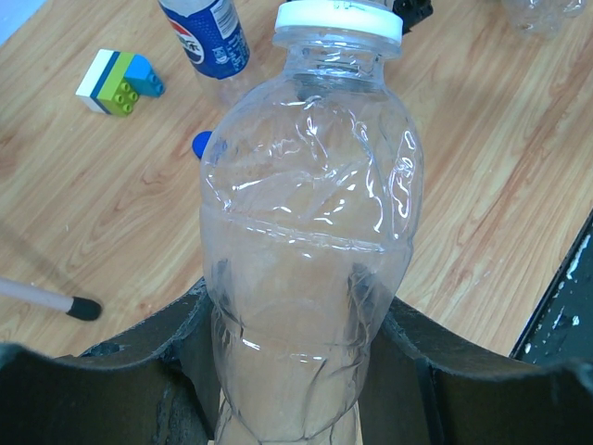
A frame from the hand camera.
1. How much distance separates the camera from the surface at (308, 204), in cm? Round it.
9 cm
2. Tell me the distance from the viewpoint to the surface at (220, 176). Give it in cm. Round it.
9 cm
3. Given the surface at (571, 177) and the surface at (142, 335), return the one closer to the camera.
the surface at (142, 335)
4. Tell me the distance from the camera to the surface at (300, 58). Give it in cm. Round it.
9 cm
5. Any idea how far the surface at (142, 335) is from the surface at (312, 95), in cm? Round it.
6 cm
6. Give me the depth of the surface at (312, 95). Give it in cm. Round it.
9 cm
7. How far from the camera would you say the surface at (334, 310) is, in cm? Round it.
9 cm
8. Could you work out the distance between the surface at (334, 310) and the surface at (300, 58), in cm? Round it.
6 cm
